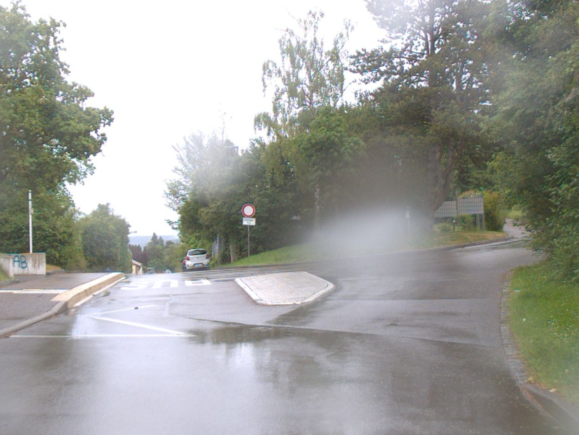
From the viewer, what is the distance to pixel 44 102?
91.2 feet

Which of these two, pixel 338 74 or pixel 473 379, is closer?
pixel 473 379

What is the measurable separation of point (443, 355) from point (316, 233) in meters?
28.7

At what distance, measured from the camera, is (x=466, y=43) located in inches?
1280

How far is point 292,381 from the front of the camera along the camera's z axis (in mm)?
7300

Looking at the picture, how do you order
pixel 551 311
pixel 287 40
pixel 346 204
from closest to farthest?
pixel 551 311 → pixel 287 40 → pixel 346 204

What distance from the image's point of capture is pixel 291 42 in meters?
37.1

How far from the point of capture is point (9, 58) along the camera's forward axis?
2776 centimetres

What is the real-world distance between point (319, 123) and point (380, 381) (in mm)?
25942

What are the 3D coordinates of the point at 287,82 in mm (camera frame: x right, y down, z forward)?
(-128, -6275, 38912)

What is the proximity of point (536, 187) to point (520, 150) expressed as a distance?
0.99 m

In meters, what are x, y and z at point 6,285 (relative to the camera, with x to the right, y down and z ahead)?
(-6.14, 1.41, 17.10)

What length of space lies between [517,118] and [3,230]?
17.5 metres

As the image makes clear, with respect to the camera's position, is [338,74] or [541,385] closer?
[541,385]

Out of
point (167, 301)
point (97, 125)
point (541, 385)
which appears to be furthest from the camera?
point (97, 125)

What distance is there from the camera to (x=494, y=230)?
1539 inches

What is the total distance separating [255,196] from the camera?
3901 centimetres

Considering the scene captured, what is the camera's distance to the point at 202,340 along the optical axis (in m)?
9.79

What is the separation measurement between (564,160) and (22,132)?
2193 centimetres

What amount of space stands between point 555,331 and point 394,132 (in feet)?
91.8

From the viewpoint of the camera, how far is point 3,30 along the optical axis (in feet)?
95.5

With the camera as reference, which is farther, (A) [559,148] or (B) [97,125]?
(B) [97,125]

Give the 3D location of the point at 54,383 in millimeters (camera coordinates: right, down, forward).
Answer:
(-2136, 1437, 7195)
